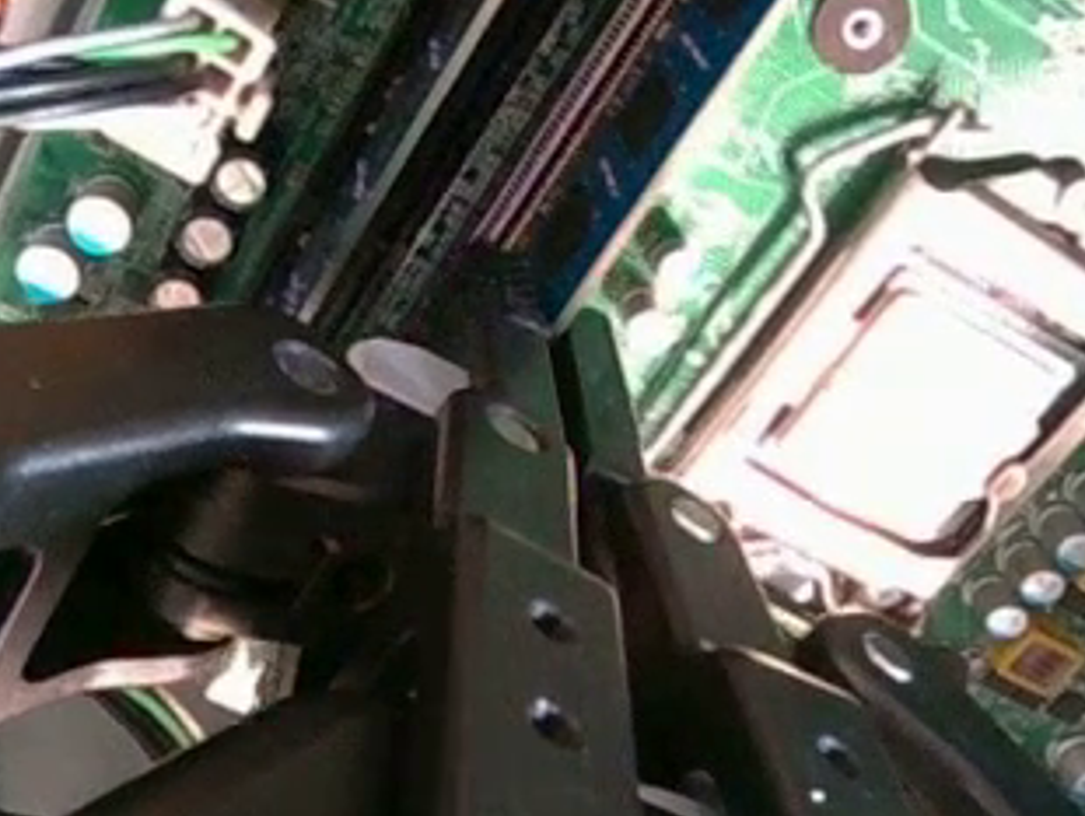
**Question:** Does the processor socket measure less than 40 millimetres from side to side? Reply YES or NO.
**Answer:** NO.

